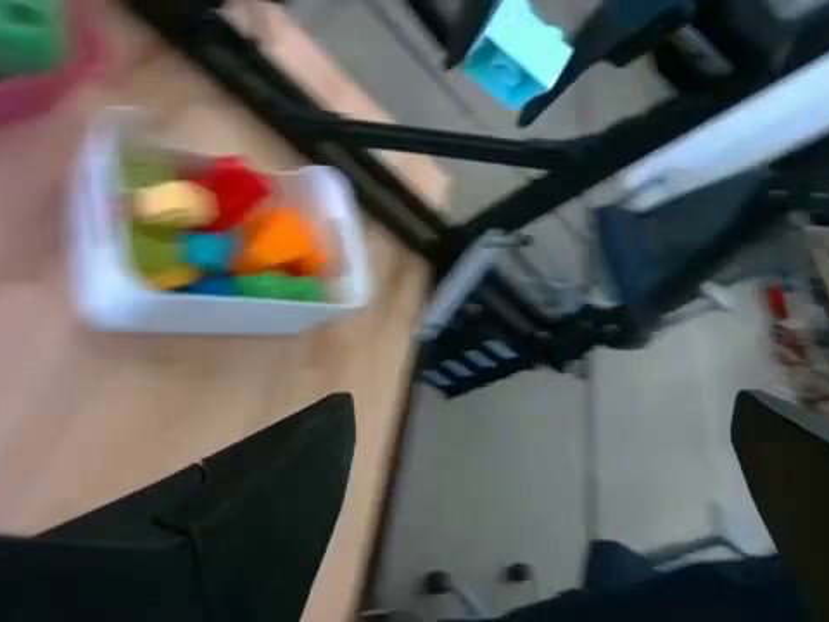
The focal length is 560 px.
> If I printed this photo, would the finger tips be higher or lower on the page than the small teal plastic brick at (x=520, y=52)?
Lower
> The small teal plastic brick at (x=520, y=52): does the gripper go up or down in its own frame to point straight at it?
Up
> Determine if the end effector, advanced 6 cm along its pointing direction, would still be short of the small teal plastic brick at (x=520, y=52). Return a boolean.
True
